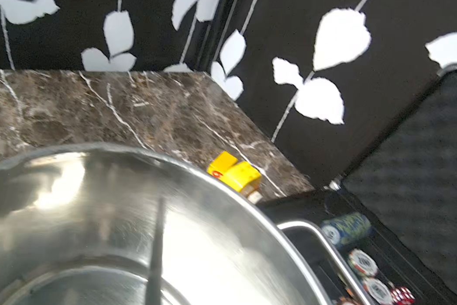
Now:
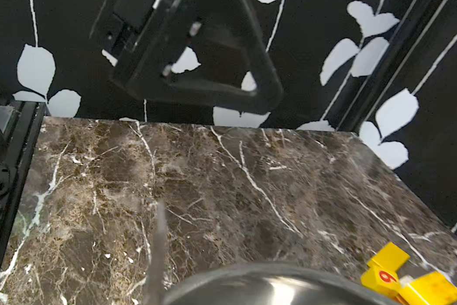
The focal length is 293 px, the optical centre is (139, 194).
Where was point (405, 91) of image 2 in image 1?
[236, 32]
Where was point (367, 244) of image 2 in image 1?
[209, 156]
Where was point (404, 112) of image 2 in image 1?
[237, 50]
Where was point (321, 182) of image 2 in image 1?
[177, 113]
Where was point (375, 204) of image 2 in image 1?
[217, 126]
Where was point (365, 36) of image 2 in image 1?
out of view
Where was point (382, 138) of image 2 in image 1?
[225, 74]
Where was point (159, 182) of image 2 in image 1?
[26, 125]
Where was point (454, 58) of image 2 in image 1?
[262, 1]
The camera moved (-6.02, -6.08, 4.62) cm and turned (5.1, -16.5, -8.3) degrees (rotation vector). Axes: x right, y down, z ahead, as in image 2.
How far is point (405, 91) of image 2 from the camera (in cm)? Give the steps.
Same point in image 1: (236, 32)
Lens distortion: small, but non-square pixels can throw off triangulation
Depth ≈ 60.3 cm
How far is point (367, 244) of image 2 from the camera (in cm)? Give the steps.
Same point in image 1: (209, 156)
Lens distortion: small
Corrected for the turn = (209, 156) rotated by (-5.1, 16.5, 8.3) degrees = (310, 198)
Parallax in x = 310 - 367 = -57 px
Pixels from centre = 310 - 139 = 171 px
Depth = (focal length × move right - pixels from centre × move ahead) / parallax = (293 × (-6.02) - 171 × 4.62) / (-57) = (-1763.86 - 790.02) / (-57) = -2553.88 / (-57) = 44.8 cm
